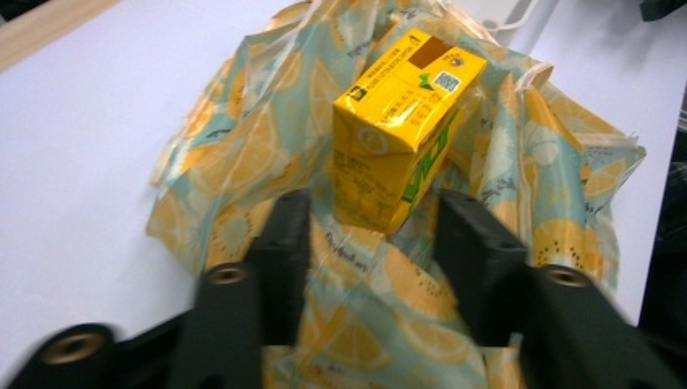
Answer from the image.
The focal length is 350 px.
The carton at pixel (401, 122) and point (658, 64): which is further from the camera?
Answer:
point (658, 64)
What's the z-distance of the cloth at pixel (243, 138) from the camera?
Answer:
16.0cm
Which one is deeper in the image, point (135, 182) or point (657, 76)?
Answer:
point (657, 76)
which one closer to camera, point (448, 88) or point (504, 85)?
Answer:
point (448, 88)
